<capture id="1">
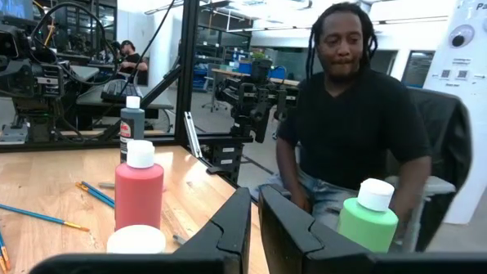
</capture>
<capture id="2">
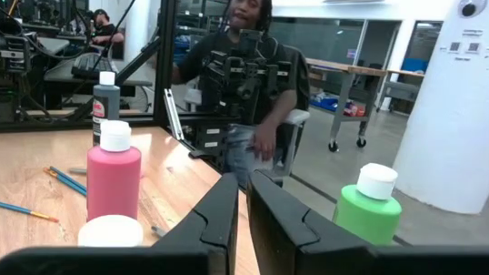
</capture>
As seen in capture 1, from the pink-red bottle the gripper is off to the right.
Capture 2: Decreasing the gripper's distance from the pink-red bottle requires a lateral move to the left.
